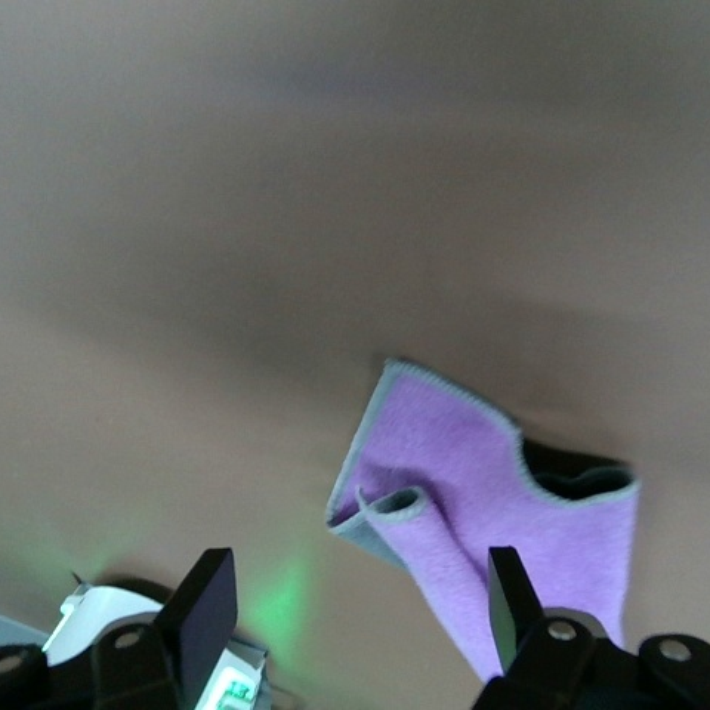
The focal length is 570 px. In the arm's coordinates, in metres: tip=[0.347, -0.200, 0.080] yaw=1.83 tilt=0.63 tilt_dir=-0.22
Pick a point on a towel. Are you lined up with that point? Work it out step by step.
Towel: at (441, 484)
Going straight down, the gripper lands at: (437, 383)
Gap right in the picture ≈ 0.005 m
Gap up in the picture ≈ -0.056 m
Picture right, in the arm's axes = (cos(yaw), sin(yaw)) = (cos(1.83), sin(1.83)) = (-0.256, 0.967)
Picture up, in the arm's axes = (-sin(yaw), cos(yaw)) = (-0.967, -0.256)
Move = gap right × picture right + gap up × picture up = 0.005 × (-0.256, 0.967) + (-0.056) × (-0.967, -0.256) = (0.053, 0.019) m
Goal = tip + move = (0.347, -0.200) + (0.053, 0.019) = (0.400, -0.181) m
Length of the move = √(0.053² + 0.019²) = 0.056 m
Lined up (within 0.02 m)? 0.056 ≥ 0.02, so no
